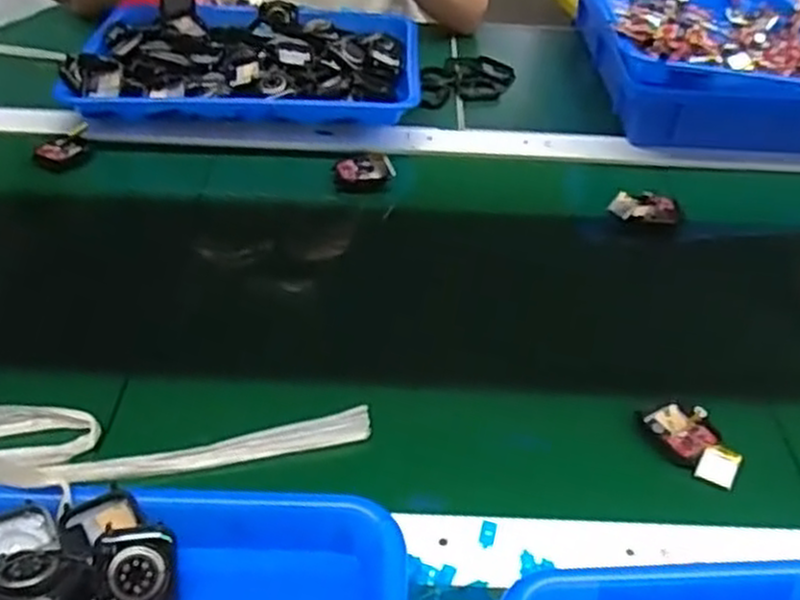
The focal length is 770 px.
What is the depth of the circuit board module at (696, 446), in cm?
46.3
